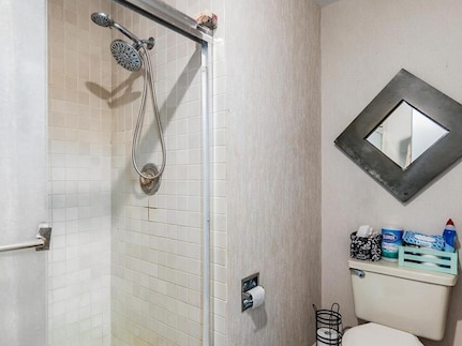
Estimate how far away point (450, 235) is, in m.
1.563
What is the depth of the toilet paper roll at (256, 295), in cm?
142.8
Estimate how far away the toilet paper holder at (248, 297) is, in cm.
140.4
